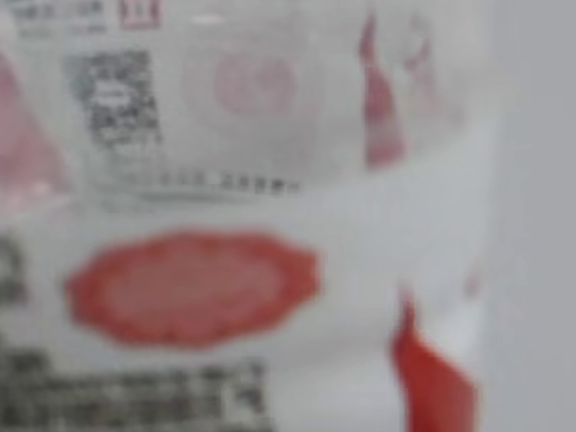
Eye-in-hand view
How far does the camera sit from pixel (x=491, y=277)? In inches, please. 11.2 inches.
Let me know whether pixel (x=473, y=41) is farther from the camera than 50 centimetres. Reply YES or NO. NO.
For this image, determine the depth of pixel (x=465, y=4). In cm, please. 30.5 centimetres.
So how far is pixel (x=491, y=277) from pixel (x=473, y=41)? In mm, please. 78 millimetres.
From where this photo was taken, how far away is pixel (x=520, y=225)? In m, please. 0.285 metres.
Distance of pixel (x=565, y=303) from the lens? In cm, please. 27.6 centimetres.
